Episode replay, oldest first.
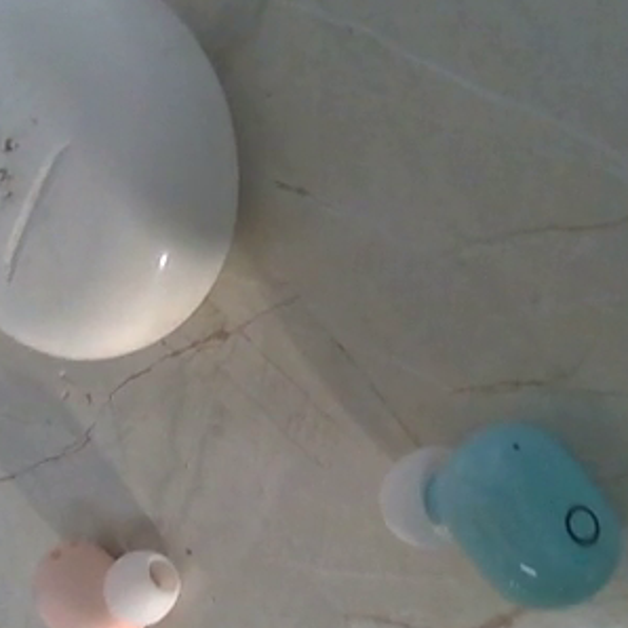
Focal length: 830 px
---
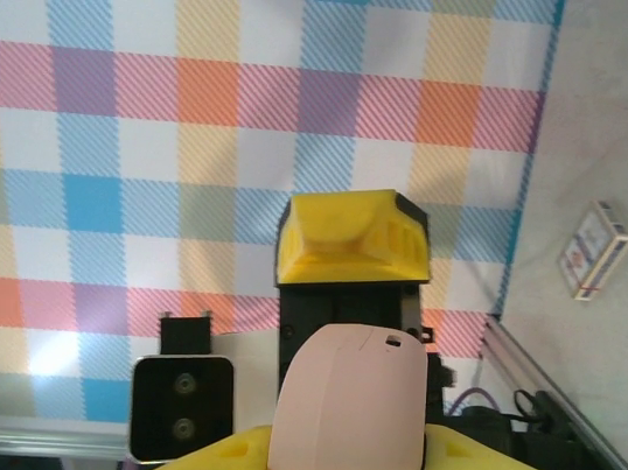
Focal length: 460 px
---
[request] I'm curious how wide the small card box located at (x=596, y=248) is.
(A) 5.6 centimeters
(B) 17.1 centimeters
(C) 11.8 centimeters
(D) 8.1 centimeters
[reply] A
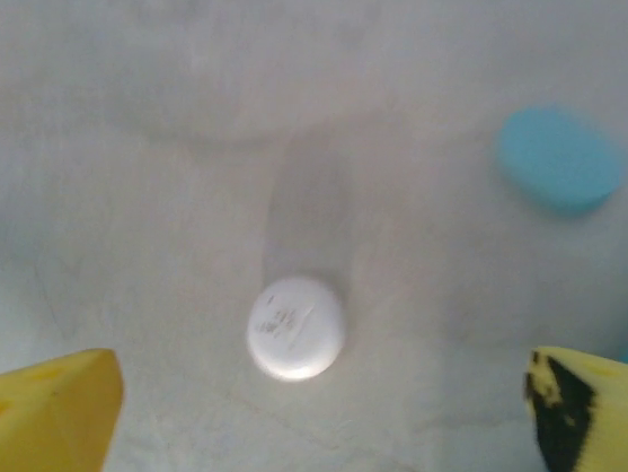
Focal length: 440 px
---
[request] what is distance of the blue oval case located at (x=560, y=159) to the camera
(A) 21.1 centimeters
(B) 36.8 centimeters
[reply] A
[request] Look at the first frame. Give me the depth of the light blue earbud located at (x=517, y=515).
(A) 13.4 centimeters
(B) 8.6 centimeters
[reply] B
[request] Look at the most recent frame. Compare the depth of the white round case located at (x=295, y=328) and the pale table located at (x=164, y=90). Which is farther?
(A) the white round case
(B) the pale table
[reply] B
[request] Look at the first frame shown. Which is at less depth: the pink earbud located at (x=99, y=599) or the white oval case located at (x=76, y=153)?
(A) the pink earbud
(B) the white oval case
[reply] B
